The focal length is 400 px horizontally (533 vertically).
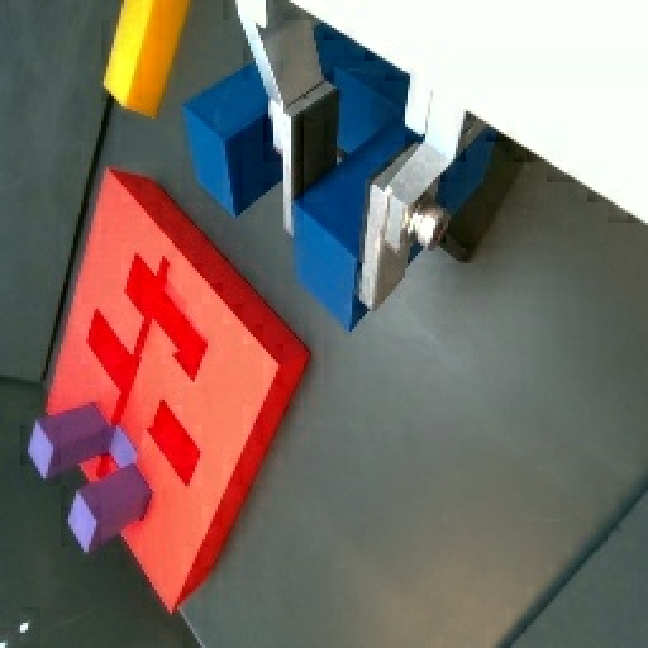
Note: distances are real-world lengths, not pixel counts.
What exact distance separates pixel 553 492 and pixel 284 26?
0.887ft

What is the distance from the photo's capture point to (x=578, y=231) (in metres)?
0.25

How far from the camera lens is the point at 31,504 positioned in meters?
0.46

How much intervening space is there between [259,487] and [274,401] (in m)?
0.09

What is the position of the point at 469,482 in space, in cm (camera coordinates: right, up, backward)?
(11.3, -8.6, -29.1)

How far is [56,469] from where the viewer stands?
36.7cm

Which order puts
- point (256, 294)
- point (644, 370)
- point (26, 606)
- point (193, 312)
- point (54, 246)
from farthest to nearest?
point (54, 246), point (26, 606), point (256, 294), point (193, 312), point (644, 370)

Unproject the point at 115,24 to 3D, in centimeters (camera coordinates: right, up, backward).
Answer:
(-21.0, 23.8, -41.0)

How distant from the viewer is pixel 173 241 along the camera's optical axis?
34.2 centimetres

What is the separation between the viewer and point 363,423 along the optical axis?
32.7 cm

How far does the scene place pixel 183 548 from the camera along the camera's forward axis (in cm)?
36.1

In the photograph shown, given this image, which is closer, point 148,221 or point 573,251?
point 573,251

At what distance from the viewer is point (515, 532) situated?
278mm

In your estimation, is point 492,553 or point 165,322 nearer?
point 492,553

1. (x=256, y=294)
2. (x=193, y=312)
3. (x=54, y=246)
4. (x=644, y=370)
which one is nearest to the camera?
(x=644, y=370)

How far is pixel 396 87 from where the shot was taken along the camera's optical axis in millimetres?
196

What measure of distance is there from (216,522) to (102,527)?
9.5 cm

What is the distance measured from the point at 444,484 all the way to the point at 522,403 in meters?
0.07

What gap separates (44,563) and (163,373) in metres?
0.23

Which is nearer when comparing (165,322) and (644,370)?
(644,370)

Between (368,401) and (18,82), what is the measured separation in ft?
1.41

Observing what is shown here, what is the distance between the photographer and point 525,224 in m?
0.26

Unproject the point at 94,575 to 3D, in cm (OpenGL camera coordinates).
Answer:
(-24.8, -20.9, -43.9)
